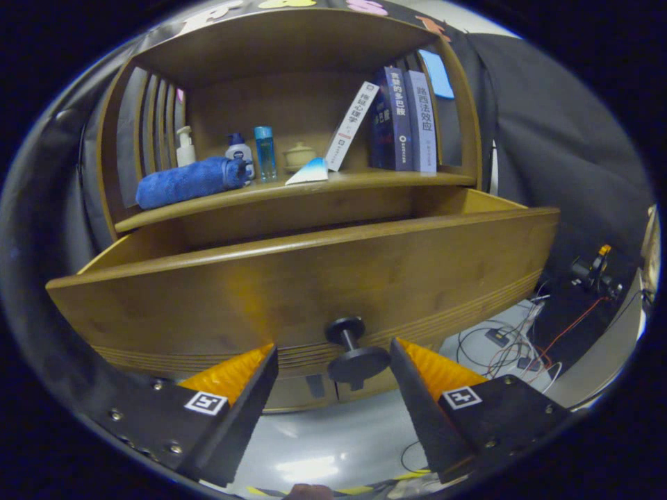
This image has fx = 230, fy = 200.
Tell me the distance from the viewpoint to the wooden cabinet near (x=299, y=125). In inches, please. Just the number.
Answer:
19.5
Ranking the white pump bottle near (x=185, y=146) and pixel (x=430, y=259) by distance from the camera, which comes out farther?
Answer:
white pump bottle near (x=185, y=146)
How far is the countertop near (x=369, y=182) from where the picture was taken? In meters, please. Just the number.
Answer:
0.261
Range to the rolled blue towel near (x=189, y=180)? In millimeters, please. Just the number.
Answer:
252
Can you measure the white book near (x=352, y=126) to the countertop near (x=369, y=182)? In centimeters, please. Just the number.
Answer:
21.8
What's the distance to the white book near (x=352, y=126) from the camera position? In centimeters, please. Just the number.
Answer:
38.1
